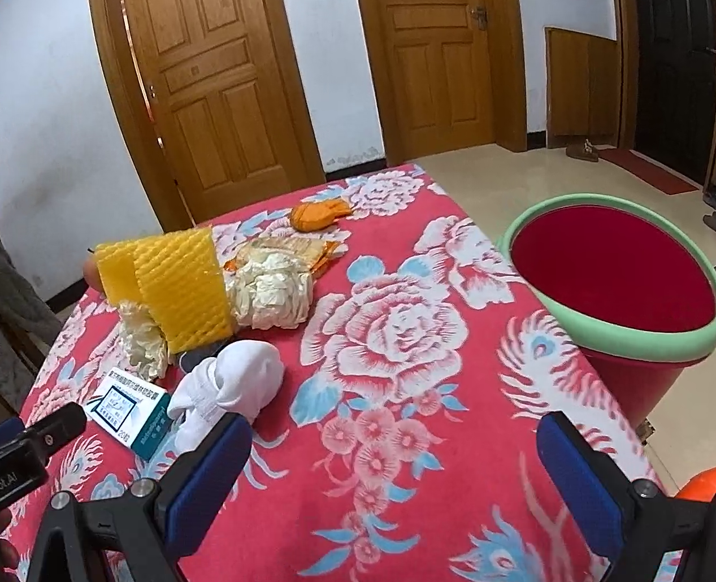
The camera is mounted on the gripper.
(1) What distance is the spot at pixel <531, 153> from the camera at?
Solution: About 1948 mm
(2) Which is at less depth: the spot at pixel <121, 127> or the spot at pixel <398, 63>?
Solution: The spot at pixel <121, 127>
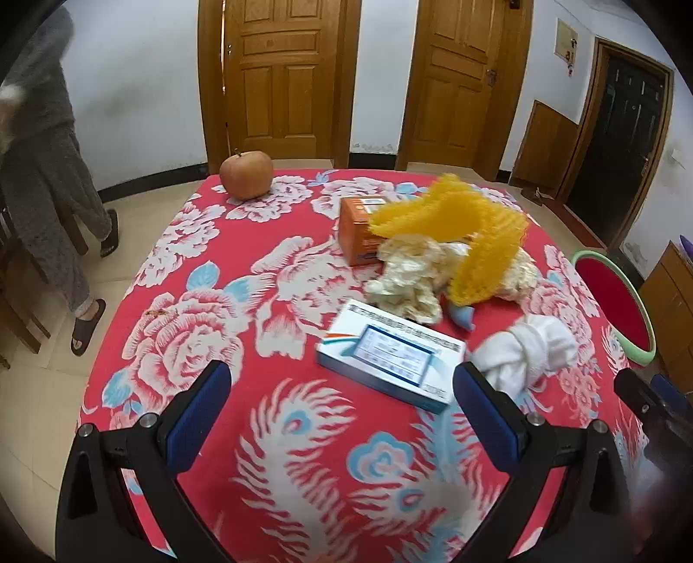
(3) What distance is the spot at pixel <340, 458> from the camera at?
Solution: About 130 mm
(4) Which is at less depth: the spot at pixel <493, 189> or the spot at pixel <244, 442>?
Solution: The spot at pixel <244, 442>
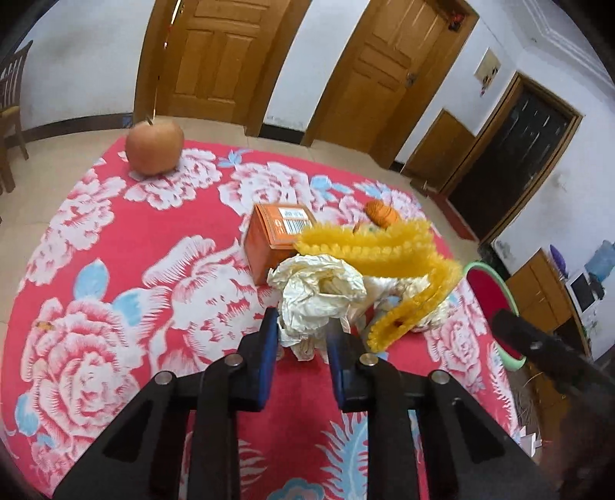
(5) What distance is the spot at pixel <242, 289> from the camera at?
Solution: About 176 mm
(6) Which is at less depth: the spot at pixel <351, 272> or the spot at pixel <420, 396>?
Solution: The spot at pixel <420, 396>
